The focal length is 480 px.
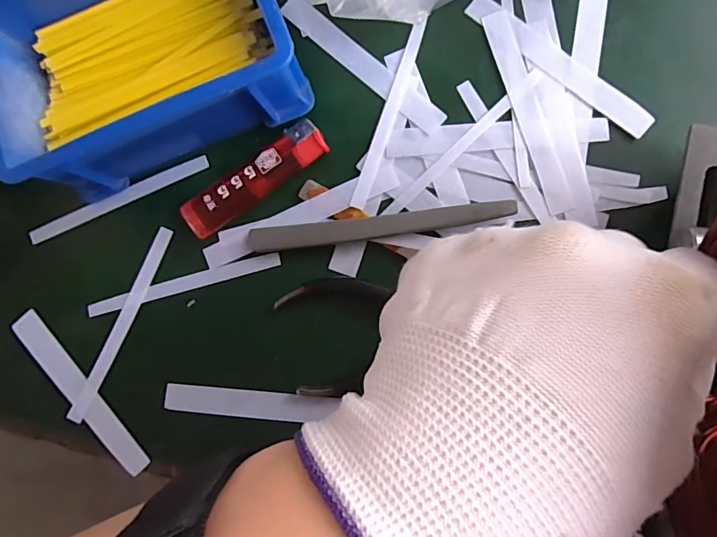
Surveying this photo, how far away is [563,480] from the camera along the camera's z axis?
0.093 metres

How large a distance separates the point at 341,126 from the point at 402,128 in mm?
32

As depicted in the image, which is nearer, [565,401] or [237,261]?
[565,401]

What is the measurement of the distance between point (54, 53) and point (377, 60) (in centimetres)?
16.4

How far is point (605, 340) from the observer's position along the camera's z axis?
97 mm

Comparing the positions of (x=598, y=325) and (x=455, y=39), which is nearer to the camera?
(x=598, y=325)

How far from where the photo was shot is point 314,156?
0.807ft

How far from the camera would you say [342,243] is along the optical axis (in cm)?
24.6

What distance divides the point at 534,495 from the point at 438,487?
19mm

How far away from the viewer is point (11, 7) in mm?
240

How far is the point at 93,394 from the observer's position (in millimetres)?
258

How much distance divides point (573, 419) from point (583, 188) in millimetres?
165

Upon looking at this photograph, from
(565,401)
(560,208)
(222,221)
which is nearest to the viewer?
(565,401)

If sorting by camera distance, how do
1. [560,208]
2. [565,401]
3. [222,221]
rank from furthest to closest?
[222,221] > [560,208] > [565,401]

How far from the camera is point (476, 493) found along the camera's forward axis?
0.310 ft

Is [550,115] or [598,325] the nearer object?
[598,325]

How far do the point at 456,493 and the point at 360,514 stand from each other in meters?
0.020

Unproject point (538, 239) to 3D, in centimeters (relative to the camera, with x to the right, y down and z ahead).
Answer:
(4.3, -0.7, 11.1)

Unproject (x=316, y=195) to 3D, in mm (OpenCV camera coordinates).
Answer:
(-21, -38, 249)

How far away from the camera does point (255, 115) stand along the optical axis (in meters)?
0.252

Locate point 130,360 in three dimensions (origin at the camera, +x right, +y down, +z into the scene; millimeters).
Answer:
(-122, 49, 260)

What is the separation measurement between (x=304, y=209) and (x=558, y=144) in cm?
13.1

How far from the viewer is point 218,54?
240 millimetres
